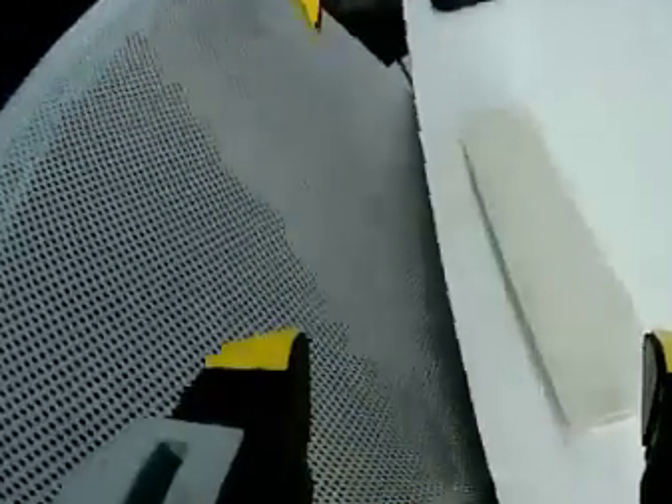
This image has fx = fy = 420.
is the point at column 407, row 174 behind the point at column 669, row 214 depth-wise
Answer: yes
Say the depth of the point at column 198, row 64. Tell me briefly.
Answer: 23.6cm or so.
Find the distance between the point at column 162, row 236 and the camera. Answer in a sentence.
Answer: It's roughly 19.1cm from the lens.
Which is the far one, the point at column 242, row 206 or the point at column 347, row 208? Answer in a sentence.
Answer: The point at column 347, row 208 is deeper.
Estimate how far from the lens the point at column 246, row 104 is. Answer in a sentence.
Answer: I'd say 25.4cm.
